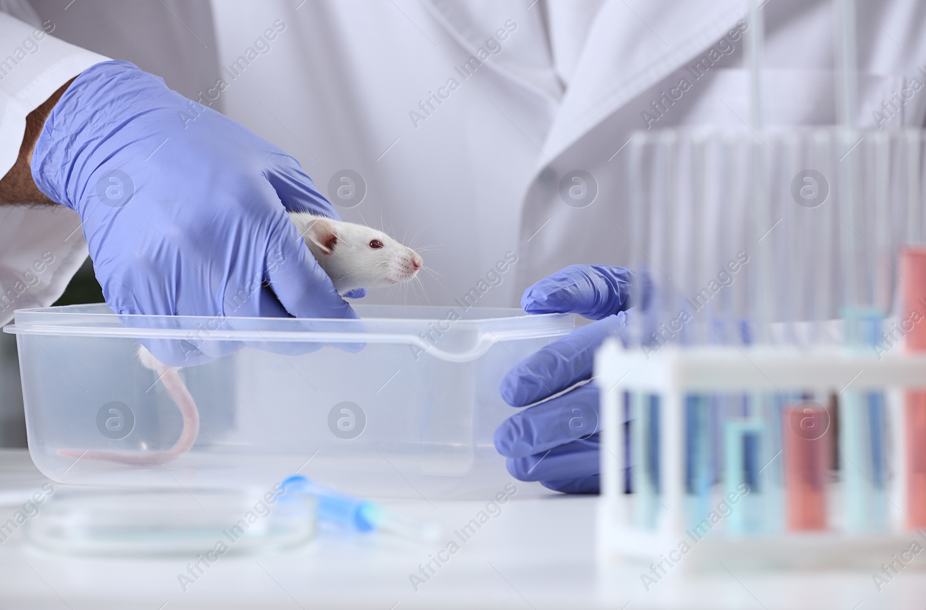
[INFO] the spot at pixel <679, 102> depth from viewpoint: 71 centimeters
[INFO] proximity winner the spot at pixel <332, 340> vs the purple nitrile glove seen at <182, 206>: The spot at pixel <332, 340>
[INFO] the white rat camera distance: 65 centimeters
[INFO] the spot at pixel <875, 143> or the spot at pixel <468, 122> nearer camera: The spot at pixel <875, 143>
